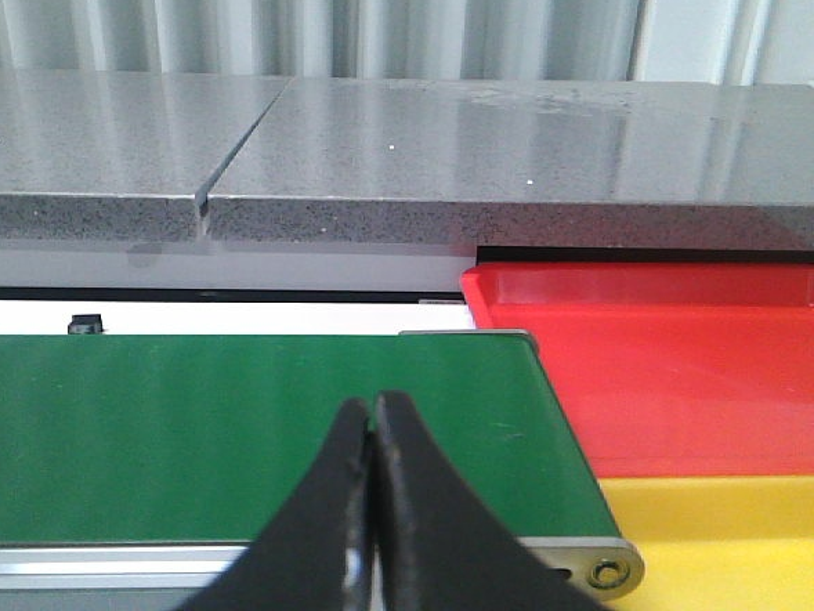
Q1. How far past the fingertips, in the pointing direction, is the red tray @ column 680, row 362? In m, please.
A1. The axial distance from the jaws to the red tray @ column 680, row 362 is 0.323 meters.

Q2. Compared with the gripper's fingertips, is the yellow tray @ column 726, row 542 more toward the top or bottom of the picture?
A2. The yellow tray @ column 726, row 542 is closer to the bottom edge than the gripper's fingertips.

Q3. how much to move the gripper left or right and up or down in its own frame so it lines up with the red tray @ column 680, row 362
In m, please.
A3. The sideways and vertical offset from the gripper's axis to the red tray @ column 680, row 362 is 0.218 meters to the right and 0.162 meters down.

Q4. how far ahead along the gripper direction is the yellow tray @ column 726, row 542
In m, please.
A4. Projected onto the approach axis, the distance from the fingertips to the yellow tray @ column 726, row 542 comes to 0.156 meters.

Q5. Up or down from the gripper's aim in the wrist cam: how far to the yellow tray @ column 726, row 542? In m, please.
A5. In the gripper frame, the vertical correction needed to align with the yellow tray @ column 726, row 542 is 0.166 meters down.

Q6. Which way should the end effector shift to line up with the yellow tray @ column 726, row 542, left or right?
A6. To bring the tool in line with the yellow tray @ column 726, row 542, nudge it right.

